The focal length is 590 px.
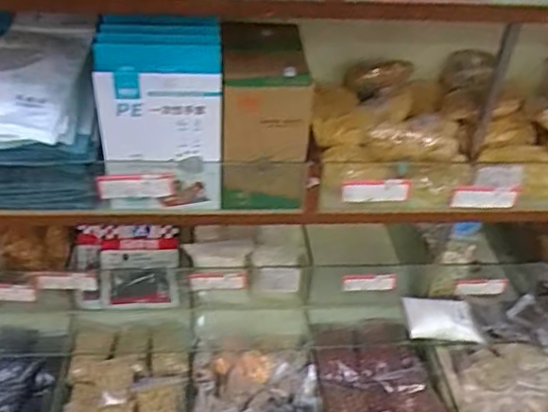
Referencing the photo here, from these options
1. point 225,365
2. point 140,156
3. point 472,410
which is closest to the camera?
point 140,156

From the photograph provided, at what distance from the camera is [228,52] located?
73.1cm

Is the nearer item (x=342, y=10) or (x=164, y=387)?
(x=342, y=10)

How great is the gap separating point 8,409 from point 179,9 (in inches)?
26.14

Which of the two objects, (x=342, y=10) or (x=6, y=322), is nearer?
(x=342, y=10)

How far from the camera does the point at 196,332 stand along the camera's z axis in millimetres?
1026

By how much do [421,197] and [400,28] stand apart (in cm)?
30.1

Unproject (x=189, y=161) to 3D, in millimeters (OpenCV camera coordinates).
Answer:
(-103, -55, 717)

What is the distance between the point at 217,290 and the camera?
3.226 feet

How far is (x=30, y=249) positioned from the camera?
0.988 metres

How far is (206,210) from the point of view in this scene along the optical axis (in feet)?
2.521

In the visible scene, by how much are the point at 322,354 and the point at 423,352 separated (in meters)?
0.167

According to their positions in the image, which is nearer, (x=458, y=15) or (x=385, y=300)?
(x=458, y=15)

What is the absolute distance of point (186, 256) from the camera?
3.165ft

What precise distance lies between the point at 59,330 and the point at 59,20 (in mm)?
530

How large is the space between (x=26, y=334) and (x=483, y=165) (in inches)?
30.77

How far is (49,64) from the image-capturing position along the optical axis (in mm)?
737

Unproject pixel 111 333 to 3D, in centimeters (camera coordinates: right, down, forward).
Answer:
(-28.2, 22.0, 101.4)

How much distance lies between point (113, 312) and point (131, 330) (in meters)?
0.048

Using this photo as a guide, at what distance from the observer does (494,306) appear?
3.139 feet

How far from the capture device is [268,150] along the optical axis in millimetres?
710

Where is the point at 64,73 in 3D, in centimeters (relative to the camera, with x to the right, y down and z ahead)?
(-26.2, -16.6, 73.5)

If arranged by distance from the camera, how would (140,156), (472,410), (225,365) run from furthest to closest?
(225,365), (472,410), (140,156)
